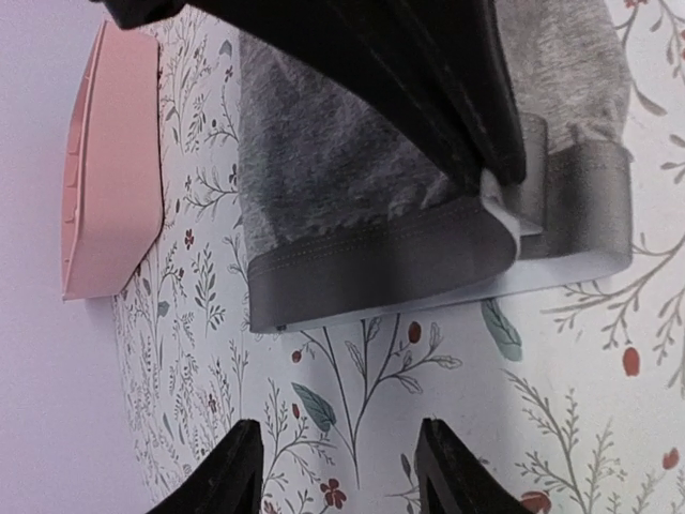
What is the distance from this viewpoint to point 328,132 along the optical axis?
14.8 centimetres

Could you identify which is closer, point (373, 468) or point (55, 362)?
point (373, 468)

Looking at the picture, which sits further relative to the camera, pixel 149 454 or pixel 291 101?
pixel 149 454

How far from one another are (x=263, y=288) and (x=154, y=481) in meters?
0.452

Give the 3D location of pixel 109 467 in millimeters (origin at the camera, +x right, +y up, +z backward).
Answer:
(-353, -331, -416)

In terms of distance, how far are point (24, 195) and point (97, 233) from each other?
1.022 feet

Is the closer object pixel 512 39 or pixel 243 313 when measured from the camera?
pixel 512 39

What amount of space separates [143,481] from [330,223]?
570 mm

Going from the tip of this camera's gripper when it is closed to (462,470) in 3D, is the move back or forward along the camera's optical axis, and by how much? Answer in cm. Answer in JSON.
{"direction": "back", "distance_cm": 2.9}

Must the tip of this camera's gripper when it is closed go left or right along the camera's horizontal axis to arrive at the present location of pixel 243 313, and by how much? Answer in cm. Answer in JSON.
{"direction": "left", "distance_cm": 5.8}

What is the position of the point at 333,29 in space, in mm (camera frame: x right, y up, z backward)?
(-1, 35, -51)

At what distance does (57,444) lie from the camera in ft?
1.210

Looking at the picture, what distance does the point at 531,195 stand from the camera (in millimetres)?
81

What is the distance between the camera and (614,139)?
3.25 inches

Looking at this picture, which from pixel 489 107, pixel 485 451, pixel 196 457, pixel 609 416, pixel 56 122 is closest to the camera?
pixel 489 107

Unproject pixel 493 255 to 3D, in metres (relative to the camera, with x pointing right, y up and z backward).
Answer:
(0.043, -0.001, -0.095)

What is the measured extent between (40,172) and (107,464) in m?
0.459

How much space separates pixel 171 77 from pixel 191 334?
261 millimetres

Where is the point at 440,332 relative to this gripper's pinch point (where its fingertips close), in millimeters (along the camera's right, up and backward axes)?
(36, 23, -32)

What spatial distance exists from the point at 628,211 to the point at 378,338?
103 millimetres

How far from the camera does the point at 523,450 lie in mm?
101

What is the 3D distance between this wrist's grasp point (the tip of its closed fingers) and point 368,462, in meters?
0.069

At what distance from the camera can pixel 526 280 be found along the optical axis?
0.103m

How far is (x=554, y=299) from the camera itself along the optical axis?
98 mm

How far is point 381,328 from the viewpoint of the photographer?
5.66 inches

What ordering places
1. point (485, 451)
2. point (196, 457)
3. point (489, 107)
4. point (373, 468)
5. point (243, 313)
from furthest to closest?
point (196, 457), point (243, 313), point (373, 468), point (485, 451), point (489, 107)

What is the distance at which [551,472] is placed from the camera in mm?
92
